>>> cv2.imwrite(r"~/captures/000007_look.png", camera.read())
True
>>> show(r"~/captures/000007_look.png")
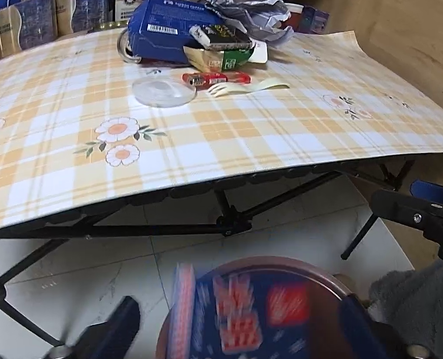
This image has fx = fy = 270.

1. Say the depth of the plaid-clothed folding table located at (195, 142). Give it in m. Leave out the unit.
0.211
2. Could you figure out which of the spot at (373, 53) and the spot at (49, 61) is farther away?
spot at (373, 53)
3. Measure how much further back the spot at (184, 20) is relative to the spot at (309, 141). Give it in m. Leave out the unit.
0.085
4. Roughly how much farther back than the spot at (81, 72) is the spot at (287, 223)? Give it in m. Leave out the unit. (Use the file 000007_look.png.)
0.477
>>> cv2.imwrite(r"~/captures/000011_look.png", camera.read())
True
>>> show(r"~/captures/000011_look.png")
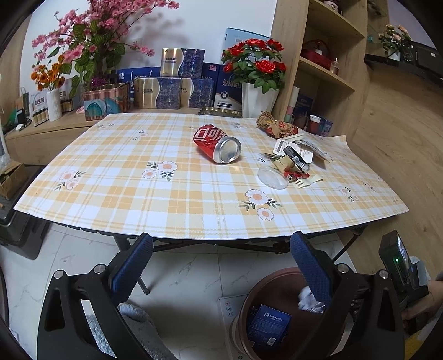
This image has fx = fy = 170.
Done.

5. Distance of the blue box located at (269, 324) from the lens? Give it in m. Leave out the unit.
0.331
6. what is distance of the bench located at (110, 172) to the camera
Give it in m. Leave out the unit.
0.267
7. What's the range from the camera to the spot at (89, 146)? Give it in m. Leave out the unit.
0.328
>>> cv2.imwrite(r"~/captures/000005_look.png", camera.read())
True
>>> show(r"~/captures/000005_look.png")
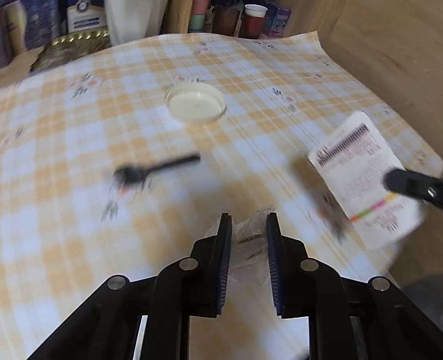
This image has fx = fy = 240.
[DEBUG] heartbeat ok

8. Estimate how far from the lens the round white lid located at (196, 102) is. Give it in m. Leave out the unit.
0.343
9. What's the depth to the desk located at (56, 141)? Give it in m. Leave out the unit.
0.253
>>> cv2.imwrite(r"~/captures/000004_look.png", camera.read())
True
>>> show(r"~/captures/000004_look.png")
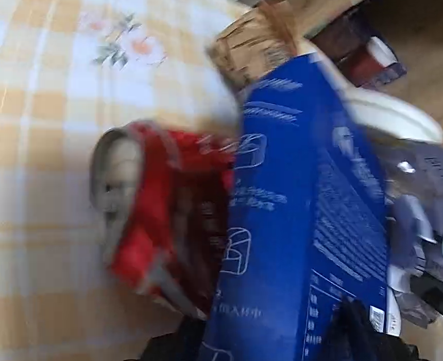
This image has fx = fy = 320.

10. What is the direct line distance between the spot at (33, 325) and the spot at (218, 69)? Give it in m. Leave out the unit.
0.224
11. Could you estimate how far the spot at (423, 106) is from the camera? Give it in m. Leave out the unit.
0.609
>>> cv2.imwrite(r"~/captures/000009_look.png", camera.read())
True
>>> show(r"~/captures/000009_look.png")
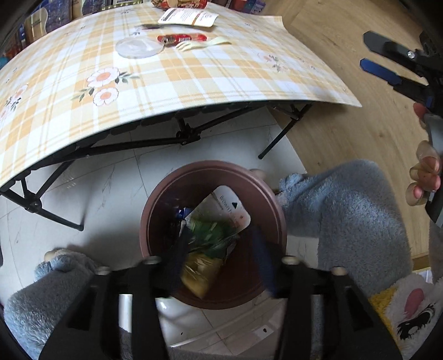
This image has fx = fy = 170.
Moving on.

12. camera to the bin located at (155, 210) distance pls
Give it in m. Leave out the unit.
0.268
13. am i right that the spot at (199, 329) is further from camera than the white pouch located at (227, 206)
yes
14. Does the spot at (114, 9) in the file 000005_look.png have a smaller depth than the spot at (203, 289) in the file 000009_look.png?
no
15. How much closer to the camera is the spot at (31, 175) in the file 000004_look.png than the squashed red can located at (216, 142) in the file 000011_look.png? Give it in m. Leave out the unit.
0.197
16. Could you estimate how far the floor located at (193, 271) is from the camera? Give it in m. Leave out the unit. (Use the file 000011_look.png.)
0.620
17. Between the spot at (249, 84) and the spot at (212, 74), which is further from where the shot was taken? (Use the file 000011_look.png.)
spot at (212, 74)
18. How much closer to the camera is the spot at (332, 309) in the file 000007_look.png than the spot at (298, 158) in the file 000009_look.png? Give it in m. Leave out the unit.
0.583
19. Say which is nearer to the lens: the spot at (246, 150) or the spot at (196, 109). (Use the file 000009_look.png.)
spot at (196, 109)
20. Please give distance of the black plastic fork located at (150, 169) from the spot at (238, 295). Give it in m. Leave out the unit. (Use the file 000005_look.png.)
0.160
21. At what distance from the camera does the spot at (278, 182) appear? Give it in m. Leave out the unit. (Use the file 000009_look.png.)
0.772
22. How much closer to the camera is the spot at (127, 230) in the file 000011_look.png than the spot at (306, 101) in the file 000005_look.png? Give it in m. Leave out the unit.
0.223
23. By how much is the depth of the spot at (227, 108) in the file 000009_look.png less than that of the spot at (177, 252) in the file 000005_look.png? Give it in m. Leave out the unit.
0.042
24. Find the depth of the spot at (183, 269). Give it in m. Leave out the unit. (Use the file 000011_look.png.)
0.617
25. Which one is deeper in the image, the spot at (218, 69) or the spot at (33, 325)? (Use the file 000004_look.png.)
spot at (218, 69)
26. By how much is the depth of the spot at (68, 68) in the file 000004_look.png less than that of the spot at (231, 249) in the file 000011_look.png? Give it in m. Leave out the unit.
0.573
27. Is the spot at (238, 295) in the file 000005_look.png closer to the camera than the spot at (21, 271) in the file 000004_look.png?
no
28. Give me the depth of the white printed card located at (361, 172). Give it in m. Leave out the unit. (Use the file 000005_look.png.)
0.171
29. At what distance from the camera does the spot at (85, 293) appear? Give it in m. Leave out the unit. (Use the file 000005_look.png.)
0.168
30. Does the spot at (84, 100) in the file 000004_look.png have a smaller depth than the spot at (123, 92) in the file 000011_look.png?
yes
